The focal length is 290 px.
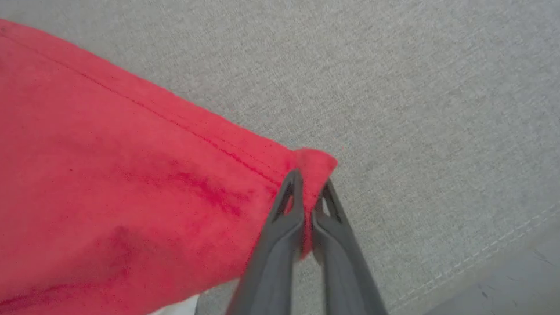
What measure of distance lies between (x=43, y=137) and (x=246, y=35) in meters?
0.149

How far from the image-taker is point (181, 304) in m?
0.159

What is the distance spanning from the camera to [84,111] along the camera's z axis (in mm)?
190

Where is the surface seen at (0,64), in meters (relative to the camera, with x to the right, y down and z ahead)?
(-0.214, -0.071, 0.221)

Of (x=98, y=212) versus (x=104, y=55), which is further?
(x=104, y=55)

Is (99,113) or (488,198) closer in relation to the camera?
(488,198)

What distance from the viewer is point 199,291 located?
15.4 cm

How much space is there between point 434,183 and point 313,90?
8.8 cm

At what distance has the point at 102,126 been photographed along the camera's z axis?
0.182m

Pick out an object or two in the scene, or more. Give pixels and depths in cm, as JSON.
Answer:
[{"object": "garment", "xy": [70, 177], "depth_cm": 17.9}]

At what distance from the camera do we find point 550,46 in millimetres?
159

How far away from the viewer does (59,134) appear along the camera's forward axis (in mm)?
190

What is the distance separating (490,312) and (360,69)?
46.9 cm

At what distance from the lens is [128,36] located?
0.683 ft

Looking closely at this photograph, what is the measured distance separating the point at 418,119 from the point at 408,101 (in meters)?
0.013

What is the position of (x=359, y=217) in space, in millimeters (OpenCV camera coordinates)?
(45, 33, 158)

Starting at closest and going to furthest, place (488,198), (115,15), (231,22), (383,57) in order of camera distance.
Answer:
(488,198), (383,57), (231,22), (115,15)

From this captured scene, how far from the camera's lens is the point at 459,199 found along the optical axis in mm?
153
